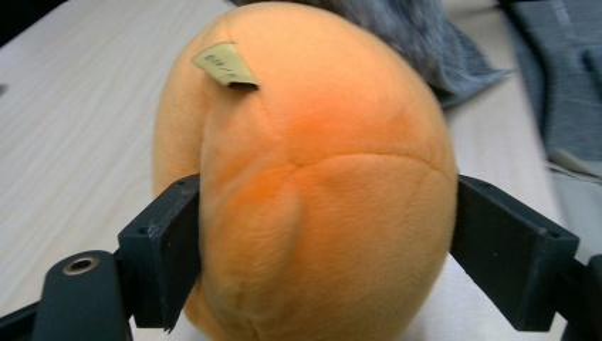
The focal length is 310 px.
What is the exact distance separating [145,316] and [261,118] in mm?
49

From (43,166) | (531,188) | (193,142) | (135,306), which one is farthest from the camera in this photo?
(43,166)

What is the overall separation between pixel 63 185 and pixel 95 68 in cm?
16.5

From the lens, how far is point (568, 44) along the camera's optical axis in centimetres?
116.4

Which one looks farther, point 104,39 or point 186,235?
point 104,39

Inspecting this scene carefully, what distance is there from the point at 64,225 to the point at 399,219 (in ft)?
0.73

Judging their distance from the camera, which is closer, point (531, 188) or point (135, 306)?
point (135, 306)

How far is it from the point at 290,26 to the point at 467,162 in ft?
0.44

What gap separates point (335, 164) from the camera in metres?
0.07

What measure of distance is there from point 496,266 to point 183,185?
8.0cm

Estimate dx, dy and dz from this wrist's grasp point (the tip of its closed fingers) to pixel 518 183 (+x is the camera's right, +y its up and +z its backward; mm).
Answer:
(106, -1, -50)

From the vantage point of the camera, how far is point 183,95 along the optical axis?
0.287 feet

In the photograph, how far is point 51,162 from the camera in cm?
24.5

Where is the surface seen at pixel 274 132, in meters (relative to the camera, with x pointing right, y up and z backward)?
(-0.006, 0.008, -0.069)

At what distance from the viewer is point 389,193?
0.07 meters

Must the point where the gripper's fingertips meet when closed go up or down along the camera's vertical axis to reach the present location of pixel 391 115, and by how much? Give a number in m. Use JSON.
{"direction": "up", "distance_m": 0.020}

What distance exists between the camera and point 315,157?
0.07 metres

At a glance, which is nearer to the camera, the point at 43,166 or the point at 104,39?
the point at 43,166

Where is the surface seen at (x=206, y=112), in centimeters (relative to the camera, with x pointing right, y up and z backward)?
(-2.5, 1.5, -8.3)

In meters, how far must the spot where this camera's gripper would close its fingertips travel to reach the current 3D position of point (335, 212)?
0.04

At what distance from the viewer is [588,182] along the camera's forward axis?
27.0cm

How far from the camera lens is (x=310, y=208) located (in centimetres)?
6.8

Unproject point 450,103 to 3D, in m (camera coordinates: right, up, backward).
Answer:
(0.101, 0.045, -0.205)

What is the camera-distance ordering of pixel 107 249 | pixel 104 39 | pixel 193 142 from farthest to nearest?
pixel 104 39 > pixel 107 249 > pixel 193 142

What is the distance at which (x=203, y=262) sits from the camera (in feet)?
0.25

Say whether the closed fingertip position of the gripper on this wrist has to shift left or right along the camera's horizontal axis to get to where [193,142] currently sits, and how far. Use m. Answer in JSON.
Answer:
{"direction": "left", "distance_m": 0.041}

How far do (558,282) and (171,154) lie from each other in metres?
0.10
